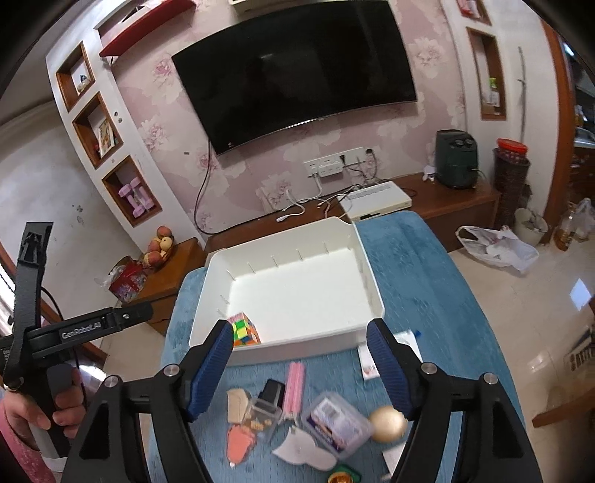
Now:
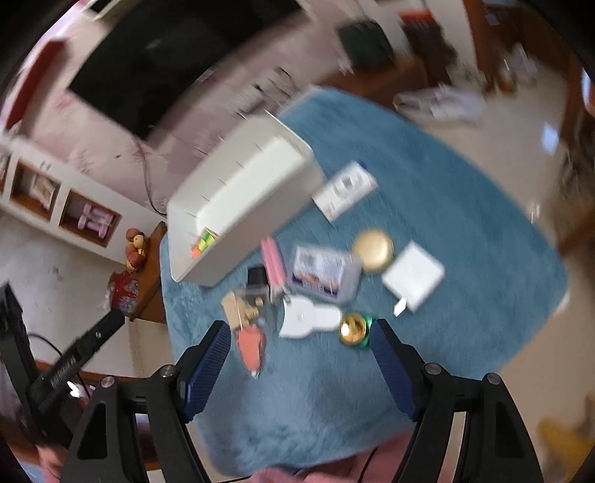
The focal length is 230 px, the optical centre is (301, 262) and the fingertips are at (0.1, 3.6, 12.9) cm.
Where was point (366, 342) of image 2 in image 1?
out of view
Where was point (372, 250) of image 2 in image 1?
[387, 426]
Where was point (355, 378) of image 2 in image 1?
out of view
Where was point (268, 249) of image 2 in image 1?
[296, 374]
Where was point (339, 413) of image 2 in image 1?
out of view
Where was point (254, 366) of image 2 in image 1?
[235, 459]
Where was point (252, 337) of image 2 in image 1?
[244, 438]
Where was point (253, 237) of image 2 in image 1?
[286, 355]
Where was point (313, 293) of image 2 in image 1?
[320, 439]
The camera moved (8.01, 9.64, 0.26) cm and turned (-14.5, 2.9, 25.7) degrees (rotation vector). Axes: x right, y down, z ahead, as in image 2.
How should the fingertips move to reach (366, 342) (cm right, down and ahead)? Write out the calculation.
Same point in image 1: out of view, so can't triangulate
Depth ≈ 23.2 cm
Right of the camera ≈ 7.1 cm
Down from the camera ≈ 8.6 cm
Offset = (right, down, depth) - fingertips = (7.1, 8.6, 23.2) - (0.1, 3.6, 12.9) = (7.0, 5.0, 10.3) cm
Is that point where the fingertips would close? no
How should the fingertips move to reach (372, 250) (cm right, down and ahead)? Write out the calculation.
Same point in image 1: (387, 426)
Lens distortion: too large to triangulate
Depth ≈ 26.8 cm
Right of the camera ≈ 8.6 cm
Down from the camera ≈ -1.5 cm
Offset = (right, down, depth) - fingertips = (8.6, -1.5, 26.8) - (0.1, 3.6, 12.9) = (8.5, -5.1, 13.9) cm
Is that point where the fingertips would close? no
